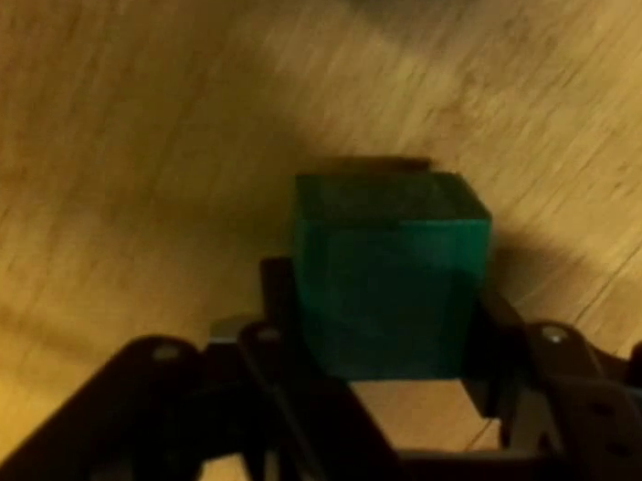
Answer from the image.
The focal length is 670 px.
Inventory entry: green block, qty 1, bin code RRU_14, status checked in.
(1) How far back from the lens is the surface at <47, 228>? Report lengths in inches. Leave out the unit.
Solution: 5.6
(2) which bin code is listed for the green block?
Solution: RRU_14
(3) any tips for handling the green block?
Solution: Grip squarely on two opposite sides.
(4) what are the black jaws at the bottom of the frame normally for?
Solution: They're for gripping and holding objects so they can be picked up and moved.
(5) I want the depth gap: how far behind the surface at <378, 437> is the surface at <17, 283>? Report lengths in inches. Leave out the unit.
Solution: 2.2
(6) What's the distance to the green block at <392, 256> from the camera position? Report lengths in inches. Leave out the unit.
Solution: 5.3
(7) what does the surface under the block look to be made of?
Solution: It looks like wood, with visible grain.
